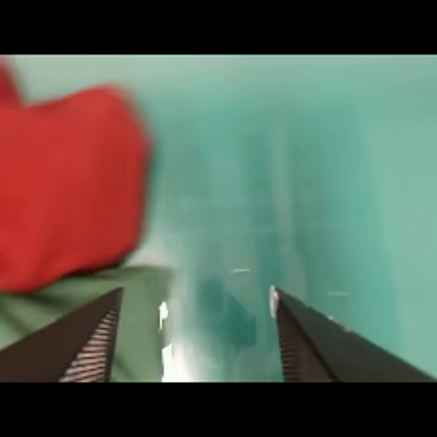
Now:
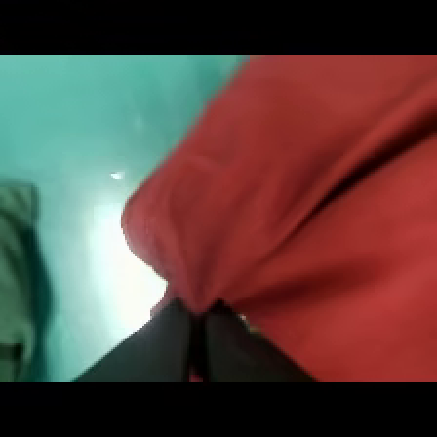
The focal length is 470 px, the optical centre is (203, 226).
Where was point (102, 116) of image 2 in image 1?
[223, 218]
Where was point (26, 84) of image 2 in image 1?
[165, 181]
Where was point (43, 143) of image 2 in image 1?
[171, 231]
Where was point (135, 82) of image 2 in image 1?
[255, 196]
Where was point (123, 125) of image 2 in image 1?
[240, 229]
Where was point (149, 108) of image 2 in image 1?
[264, 218]
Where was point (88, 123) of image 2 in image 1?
[211, 222]
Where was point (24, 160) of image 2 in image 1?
[152, 243]
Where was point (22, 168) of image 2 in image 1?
[149, 249]
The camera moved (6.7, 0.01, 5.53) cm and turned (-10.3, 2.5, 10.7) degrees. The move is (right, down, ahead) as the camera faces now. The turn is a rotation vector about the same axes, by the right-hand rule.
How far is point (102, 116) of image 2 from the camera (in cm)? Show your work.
Match in image 1: (223, 218)
Lens distortion: small
Corrected for the turn = (223, 218) rotated by (10.3, -2.5, -10.7) degrees = (193, 131)
Disparity in x = 193 − 102 = 91 px
Pixels from centre = 193 − 203 = -10 px
Depth = (focal length × move right − pixels from centre × move ahead) ÷ disparity = (470 × 6.7 − (-10) × 5.53) ÷ 91 = (3149 − (-55.3)) ÷ 91 = 3204.3 ÷ 91 = 35.2 cm
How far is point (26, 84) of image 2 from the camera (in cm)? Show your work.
Match in image 1: (165, 181)
Lens distortion: small
Corrected for the turn = (165, 181) rotated by (10.3, -2.5, -10.7) degrees = (127, 104)
Disparity in x = 127 − 26 = 101 px
Pixels from centre = 127 − 203 = -76 px
Depth = (focal length × move right − pixels from centre × move ahead) ÷ disparity = (470 × 6.7 − (-76) × 5.53) ÷ 101 = (3149 − (-420.28)) ÷ 101 = 3569.28 ÷ 101 = 35.3 cm
